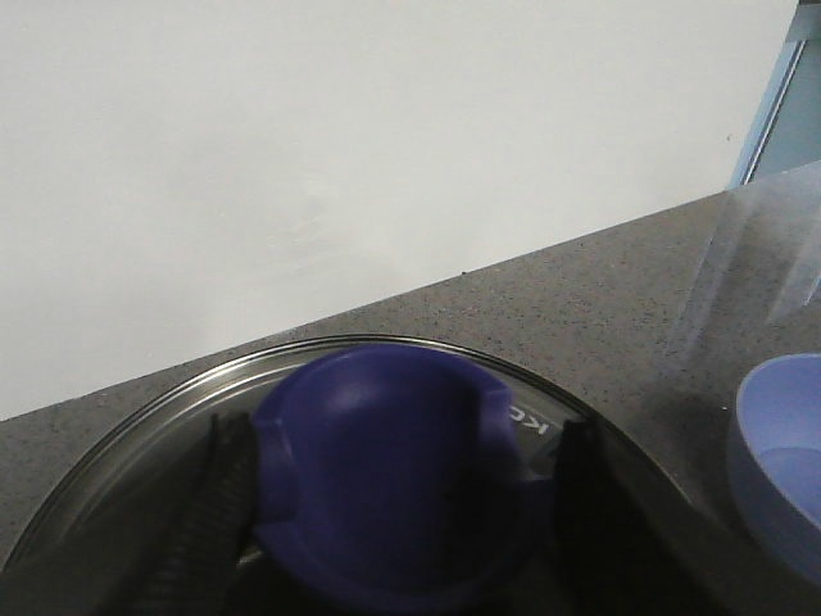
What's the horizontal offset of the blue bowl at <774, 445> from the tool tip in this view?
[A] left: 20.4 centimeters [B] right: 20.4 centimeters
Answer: B
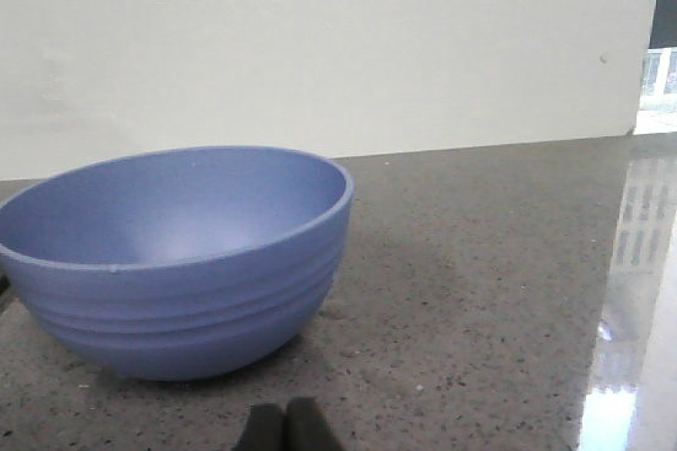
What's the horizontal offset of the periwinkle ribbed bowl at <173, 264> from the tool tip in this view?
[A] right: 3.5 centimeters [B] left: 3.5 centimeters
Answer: B
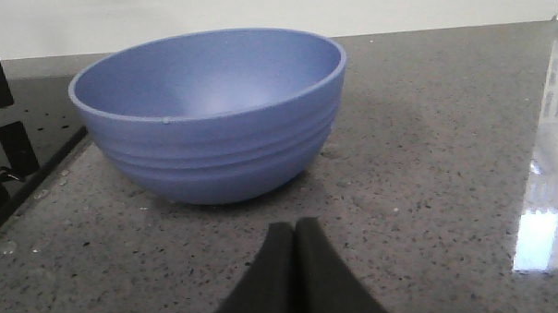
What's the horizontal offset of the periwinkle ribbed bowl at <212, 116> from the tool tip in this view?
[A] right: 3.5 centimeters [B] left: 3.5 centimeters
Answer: B
